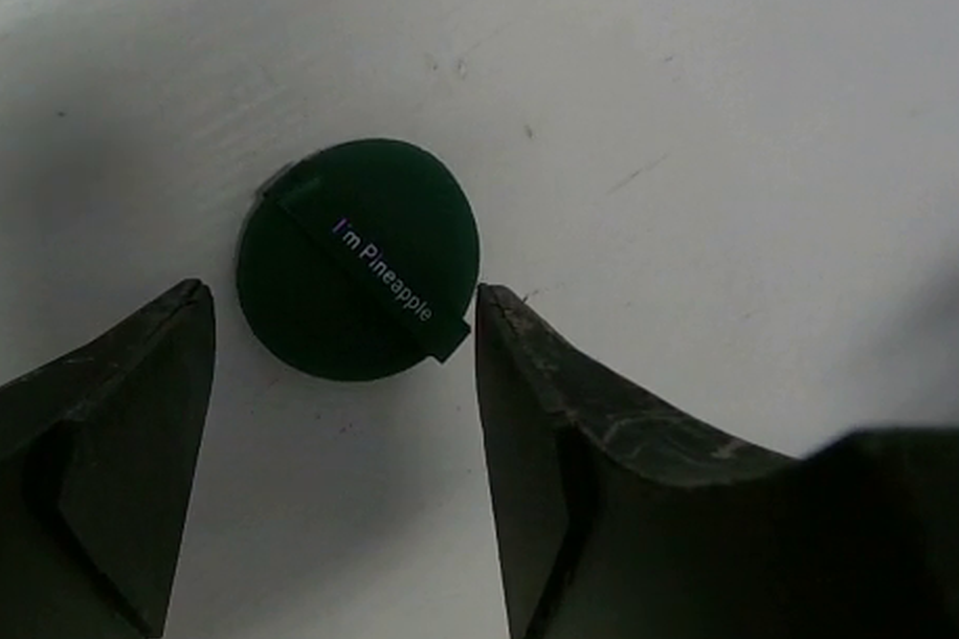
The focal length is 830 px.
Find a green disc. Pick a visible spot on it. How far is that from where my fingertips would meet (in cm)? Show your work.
Where the fingertips would meet: pixel (342, 301), depth ~ 14.9 cm
Green disc: pixel (361, 244), depth ~ 16.2 cm
Ahead = object depth - fingertip depth = 16.2 - 14.9 = 1.3 cm
Right of the fingertips ~ 0.3 cm
Down from the fingertips ~ -1.0 cm
Distance = sqrt(ahead**2 + right**2 + down**2) = sqrt(1.3**2 + 0.3**2 + (-1.0)**2) = 1.7 cm
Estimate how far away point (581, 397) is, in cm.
9.1
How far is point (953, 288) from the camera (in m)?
0.257
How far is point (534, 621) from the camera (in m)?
0.090
